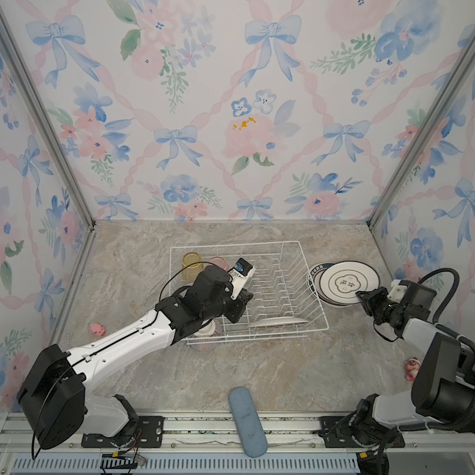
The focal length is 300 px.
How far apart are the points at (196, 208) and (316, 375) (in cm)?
74.6
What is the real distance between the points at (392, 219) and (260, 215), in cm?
51.1
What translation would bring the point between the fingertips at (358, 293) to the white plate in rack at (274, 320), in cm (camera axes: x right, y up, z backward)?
-28.4, -6.1, 10.7
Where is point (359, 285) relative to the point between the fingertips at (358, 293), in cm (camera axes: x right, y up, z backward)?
1.0, 2.3, -1.4
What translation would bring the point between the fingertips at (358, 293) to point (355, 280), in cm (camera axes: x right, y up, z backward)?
0.5, 3.6, -3.1
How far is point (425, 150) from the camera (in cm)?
96.6
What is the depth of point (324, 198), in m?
1.191
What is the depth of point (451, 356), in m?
0.465
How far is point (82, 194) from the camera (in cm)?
115.3
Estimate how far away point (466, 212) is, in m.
0.809
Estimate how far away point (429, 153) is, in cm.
94.8
